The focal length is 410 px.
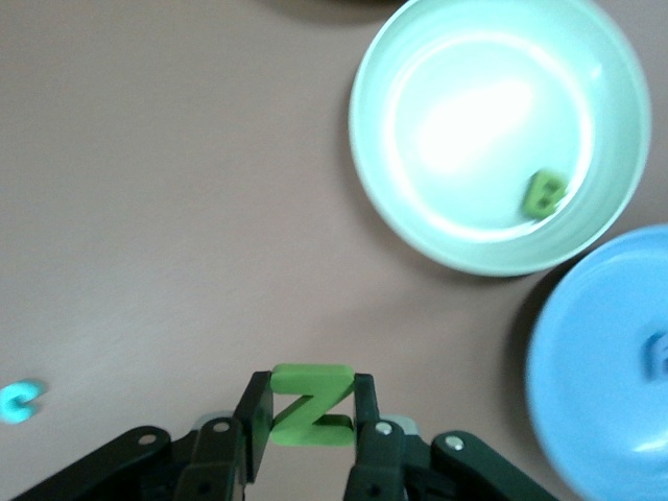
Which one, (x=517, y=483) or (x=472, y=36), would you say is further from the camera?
(x=472, y=36)

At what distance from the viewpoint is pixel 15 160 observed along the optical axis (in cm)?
27.4

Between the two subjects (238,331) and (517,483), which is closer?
(517,483)

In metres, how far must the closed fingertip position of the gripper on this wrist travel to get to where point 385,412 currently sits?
0.14

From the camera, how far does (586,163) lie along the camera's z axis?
28.6cm

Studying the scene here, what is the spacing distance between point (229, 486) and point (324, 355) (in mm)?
195

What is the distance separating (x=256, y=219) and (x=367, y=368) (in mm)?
130

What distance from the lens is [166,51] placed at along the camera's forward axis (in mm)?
280

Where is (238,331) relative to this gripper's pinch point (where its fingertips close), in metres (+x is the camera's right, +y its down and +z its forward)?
(-0.058, -0.009, 0.115)

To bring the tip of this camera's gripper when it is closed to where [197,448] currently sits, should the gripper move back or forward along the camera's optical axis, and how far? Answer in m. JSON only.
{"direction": "back", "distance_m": 0.052}

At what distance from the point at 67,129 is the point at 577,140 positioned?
359 mm

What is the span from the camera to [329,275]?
0.929 feet

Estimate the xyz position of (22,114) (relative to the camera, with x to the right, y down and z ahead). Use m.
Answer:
(-0.215, -0.096, 0.275)

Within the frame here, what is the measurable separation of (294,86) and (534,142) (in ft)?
0.58

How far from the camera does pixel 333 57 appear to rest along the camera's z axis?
0.938 ft

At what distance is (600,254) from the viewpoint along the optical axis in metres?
0.27

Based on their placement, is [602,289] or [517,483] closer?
[517,483]

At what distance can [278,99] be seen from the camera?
28.3 centimetres

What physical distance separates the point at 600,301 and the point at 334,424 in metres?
0.22

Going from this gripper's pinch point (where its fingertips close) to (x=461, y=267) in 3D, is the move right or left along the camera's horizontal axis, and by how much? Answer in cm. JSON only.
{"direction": "right", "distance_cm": 9.1}

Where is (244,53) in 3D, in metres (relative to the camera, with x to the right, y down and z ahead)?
(-0.065, -0.142, 0.283)

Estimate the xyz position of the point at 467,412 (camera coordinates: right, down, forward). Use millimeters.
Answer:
(92, 112, 286)

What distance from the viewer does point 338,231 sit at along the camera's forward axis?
28.4 cm

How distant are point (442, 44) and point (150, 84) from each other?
20.5 cm

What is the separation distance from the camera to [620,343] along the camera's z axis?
287 millimetres
